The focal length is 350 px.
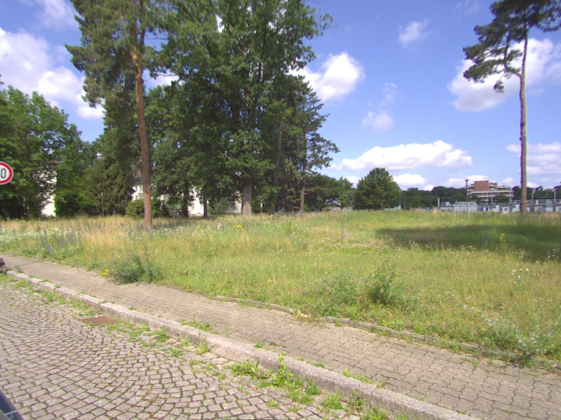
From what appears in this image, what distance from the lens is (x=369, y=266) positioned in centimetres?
855

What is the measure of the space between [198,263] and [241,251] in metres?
2.35

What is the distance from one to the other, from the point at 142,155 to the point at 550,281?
21.1m

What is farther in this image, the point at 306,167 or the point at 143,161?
the point at 306,167

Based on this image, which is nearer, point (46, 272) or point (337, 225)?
point (46, 272)

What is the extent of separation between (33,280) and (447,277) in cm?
923

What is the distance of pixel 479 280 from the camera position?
659cm

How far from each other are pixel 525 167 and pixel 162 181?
1719 inches

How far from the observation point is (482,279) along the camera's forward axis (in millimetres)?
6890

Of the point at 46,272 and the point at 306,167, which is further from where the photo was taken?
the point at 306,167

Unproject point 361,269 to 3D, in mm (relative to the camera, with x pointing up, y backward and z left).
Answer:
(-1314, -8098, -1833)

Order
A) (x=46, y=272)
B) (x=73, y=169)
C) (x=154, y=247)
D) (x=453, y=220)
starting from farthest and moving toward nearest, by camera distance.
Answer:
1. (x=73, y=169)
2. (x=453, y=220)
3. (x=154, y=247)
4. (x=46, y=272)

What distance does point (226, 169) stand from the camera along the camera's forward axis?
34.5 metres

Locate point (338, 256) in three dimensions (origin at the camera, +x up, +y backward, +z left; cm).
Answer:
(-142, -1106, -179)

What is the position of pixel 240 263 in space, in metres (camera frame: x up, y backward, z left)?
(-1.44, -9.65, 1.11)

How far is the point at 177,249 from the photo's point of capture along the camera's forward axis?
38.4 feet

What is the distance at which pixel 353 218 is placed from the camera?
32511 millimetres

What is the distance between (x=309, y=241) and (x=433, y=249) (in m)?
5.53

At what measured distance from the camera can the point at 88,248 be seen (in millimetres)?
10460

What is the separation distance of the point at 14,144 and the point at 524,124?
54748 mm

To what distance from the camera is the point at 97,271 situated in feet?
28.4

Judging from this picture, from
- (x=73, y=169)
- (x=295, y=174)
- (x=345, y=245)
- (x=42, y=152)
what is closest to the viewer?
(x=345, y=245)

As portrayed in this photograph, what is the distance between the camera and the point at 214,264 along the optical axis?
9.61m
